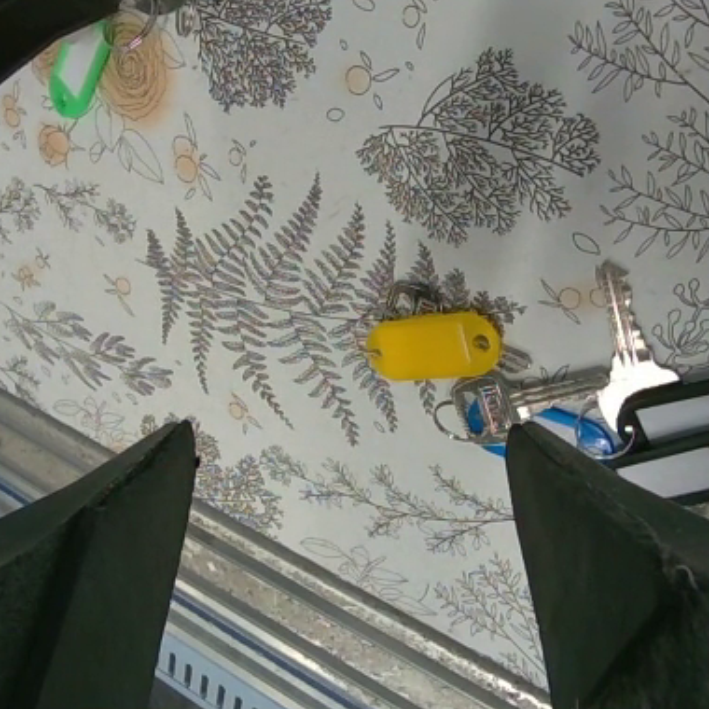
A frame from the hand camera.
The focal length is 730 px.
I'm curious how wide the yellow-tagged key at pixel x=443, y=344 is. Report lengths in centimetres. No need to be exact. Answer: 2 cm
